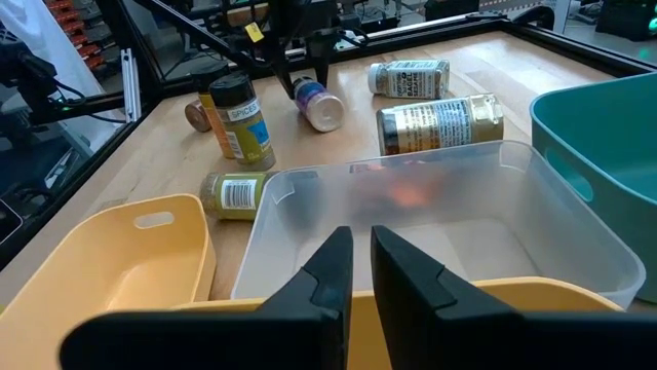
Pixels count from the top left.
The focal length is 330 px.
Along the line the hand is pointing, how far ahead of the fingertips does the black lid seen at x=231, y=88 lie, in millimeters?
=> 276 mm
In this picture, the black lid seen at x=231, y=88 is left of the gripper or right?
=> Left
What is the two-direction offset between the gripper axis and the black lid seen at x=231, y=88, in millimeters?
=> 113 mm left, 27 mm up
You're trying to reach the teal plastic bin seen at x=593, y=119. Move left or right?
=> Right
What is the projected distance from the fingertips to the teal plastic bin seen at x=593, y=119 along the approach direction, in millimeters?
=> 194 mm
